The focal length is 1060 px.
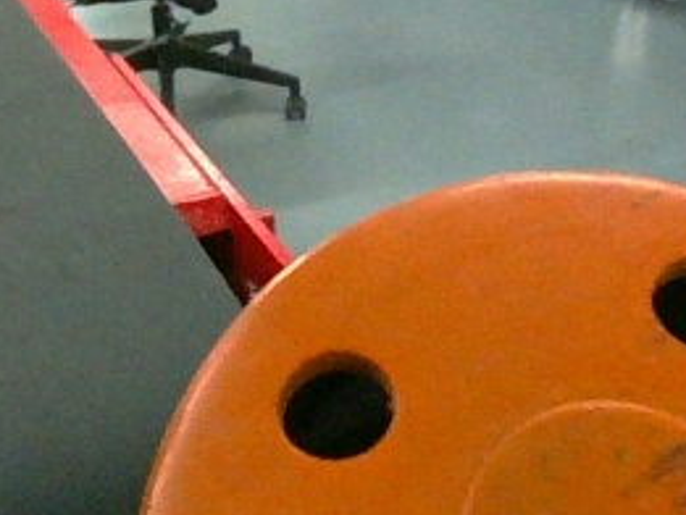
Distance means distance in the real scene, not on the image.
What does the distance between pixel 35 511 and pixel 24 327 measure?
0.311ft

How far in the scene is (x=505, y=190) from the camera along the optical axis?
0.09 meters

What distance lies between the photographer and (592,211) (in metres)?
0.08

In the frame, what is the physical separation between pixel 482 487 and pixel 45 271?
1.578ft

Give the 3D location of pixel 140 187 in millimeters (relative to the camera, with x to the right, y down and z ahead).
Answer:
(-114, -39, 600)

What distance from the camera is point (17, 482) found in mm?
428

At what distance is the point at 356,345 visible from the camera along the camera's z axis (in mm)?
79

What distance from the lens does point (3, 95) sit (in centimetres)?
70.8

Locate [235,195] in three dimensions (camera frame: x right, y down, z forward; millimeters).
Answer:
(-60, -35, 600)

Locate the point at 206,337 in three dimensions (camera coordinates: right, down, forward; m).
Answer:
(-0.062, 0.036, 0.486)

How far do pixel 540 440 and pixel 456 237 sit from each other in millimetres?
18

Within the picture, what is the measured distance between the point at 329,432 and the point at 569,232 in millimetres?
24

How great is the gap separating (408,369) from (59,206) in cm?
52.9

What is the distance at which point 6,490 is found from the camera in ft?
1.40

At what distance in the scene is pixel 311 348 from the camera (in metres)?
0.08

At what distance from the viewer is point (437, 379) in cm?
7.7

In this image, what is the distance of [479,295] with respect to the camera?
80mm
